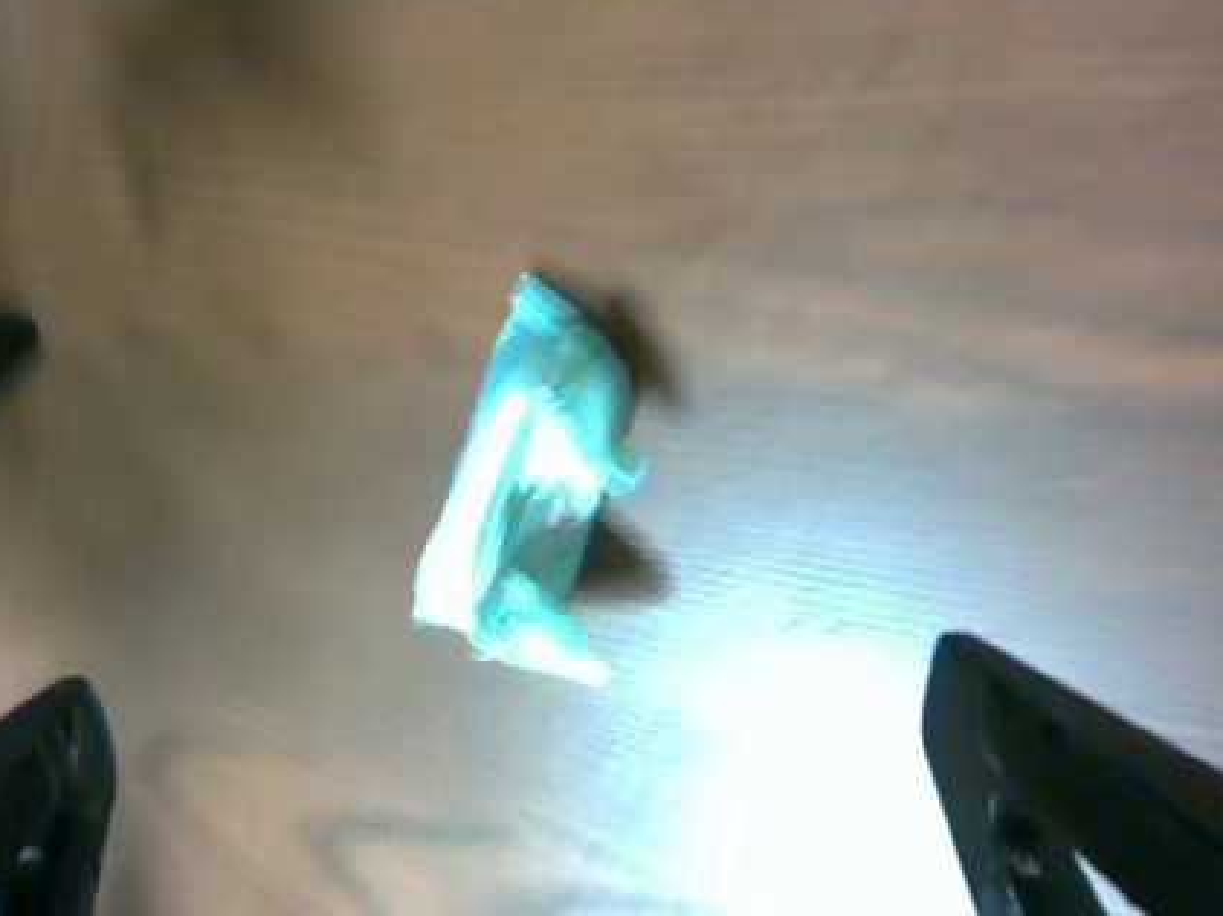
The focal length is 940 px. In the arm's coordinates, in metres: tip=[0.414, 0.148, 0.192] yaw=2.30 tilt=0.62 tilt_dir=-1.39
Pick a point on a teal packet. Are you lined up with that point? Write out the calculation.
Teal packet: pixel (549, 462)
Going straight down, the gripper lands at: (862, 440)
Offset right in the image ≈ -0.082 m
Offset up in the image ≈ -0.009 m
Image right, in the arm's axes = (cos(yaw), sin(yaw)) = (cos(2.30), sin(2.30)) = (-0.666, 0.746)
Image up, in the arm's axes = (-sin(yaw), cos(yaw)) = (-0.746, -0.666)
Move = offset right × image right + offset up × image up = -0.082 × (-0.666, 0.746) + (-0.009) × (-0.746, -0.666) = (0.061, -0.055) m
Goal = tip + move = (0.414, 0.148) + (0.061, -0.055) = (0.475, 0.093) m
Distance to move = √(0.061² + (-0.055)²) = 0.082 m
Lined up (within 0.02 m)? 0.082 ≥ 0.02, so no
